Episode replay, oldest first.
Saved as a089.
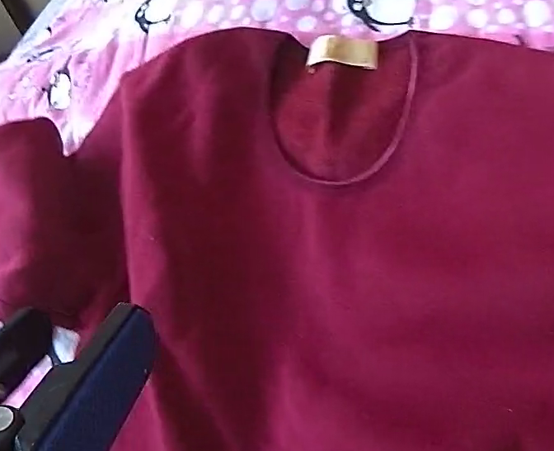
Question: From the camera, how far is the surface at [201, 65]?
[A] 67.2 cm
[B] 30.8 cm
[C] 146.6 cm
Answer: B

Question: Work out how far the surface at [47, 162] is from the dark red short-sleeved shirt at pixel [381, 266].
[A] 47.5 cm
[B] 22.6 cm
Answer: B

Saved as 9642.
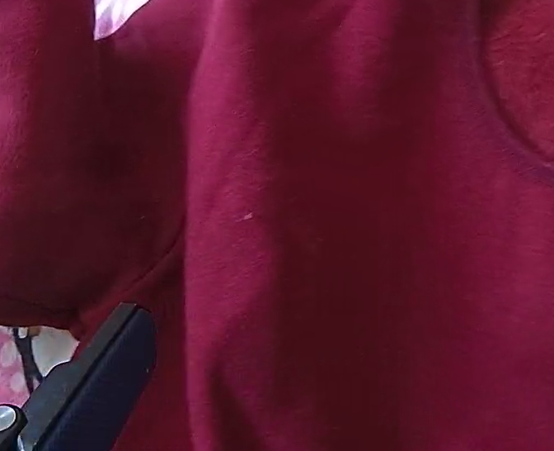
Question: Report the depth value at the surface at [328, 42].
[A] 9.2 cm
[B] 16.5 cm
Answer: B

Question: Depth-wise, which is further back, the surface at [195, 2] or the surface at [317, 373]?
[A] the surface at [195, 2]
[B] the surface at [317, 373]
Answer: A

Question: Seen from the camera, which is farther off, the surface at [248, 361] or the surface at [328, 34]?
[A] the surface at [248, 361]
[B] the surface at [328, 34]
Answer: B

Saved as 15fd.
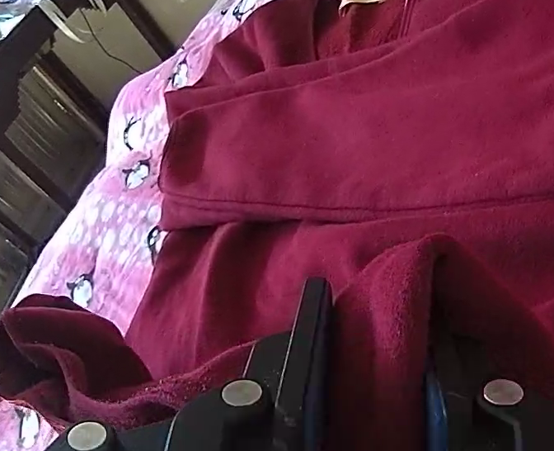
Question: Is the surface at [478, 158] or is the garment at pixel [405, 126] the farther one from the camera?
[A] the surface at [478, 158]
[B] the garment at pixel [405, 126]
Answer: B

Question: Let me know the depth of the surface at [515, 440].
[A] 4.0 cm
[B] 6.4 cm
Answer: B

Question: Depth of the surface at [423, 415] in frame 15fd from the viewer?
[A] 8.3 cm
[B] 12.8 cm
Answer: A

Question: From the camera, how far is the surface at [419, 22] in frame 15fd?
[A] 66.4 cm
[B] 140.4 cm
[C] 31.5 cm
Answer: C

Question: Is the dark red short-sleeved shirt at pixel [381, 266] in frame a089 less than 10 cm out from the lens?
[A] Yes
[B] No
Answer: B

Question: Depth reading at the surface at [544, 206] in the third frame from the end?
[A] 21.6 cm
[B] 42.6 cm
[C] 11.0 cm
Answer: A

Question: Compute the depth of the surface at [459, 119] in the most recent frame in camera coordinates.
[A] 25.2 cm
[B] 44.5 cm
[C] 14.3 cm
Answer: A

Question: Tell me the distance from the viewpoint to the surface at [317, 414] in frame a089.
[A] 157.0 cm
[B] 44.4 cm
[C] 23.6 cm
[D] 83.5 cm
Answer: C

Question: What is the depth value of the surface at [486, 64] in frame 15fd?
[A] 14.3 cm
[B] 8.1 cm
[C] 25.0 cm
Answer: C

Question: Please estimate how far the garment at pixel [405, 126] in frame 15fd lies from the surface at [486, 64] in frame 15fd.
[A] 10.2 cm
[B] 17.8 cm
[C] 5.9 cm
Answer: C

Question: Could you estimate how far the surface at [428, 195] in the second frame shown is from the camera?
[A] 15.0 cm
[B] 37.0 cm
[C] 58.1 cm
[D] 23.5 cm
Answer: A

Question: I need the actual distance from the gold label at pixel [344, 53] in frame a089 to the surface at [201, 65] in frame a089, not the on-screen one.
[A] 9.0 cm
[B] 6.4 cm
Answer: A

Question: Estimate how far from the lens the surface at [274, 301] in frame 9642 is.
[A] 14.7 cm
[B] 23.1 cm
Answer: A

